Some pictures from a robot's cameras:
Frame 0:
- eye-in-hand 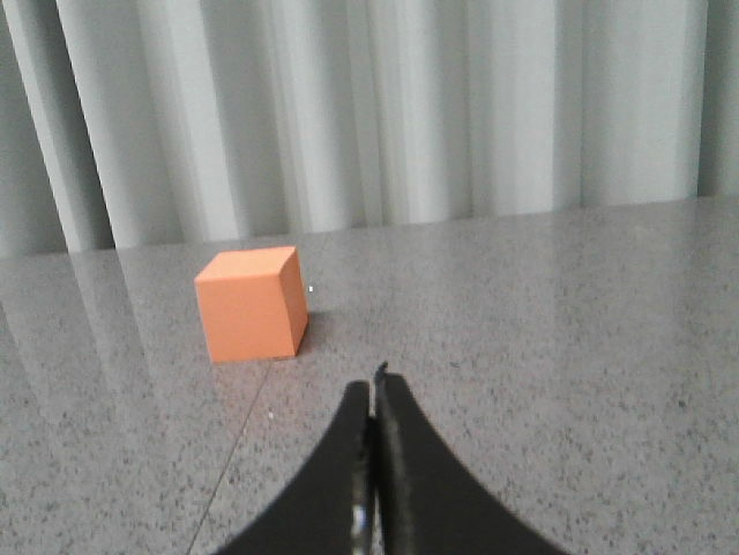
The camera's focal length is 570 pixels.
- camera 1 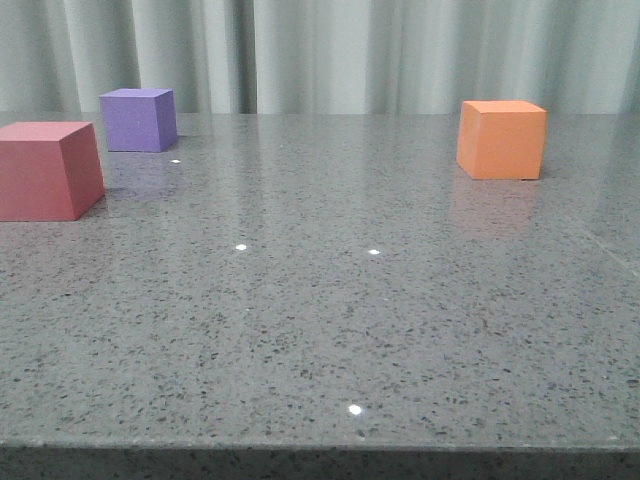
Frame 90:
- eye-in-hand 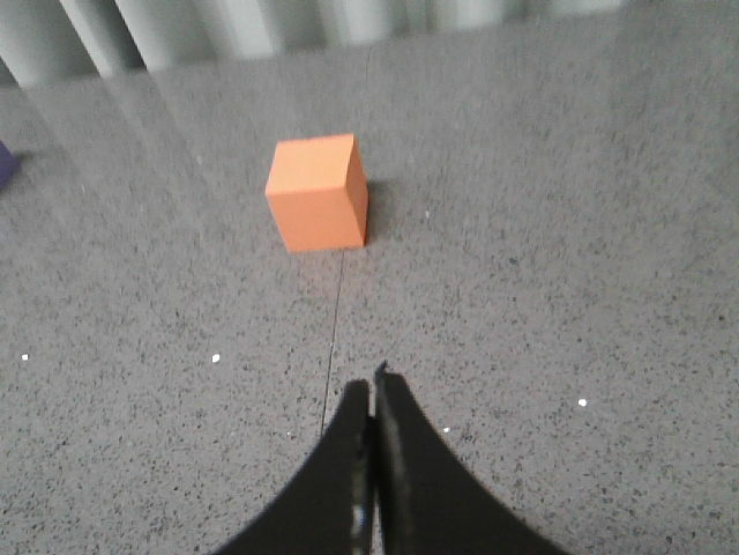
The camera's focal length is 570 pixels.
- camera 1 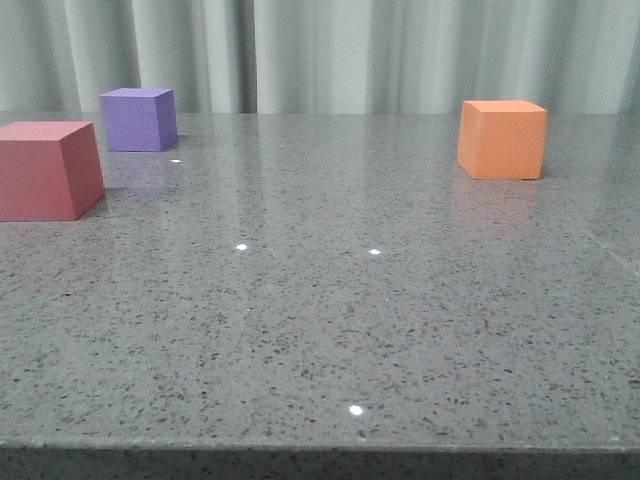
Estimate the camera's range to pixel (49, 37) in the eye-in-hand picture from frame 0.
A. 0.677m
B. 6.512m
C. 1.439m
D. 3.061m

A

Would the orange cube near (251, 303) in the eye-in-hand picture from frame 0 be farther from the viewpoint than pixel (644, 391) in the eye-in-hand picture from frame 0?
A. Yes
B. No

A

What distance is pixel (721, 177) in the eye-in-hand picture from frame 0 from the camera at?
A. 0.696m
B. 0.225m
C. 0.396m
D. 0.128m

A

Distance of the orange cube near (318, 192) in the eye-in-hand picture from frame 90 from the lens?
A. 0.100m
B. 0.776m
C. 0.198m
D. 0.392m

D

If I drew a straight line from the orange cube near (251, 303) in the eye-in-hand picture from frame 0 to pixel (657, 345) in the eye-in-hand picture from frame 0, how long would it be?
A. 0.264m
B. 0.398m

A

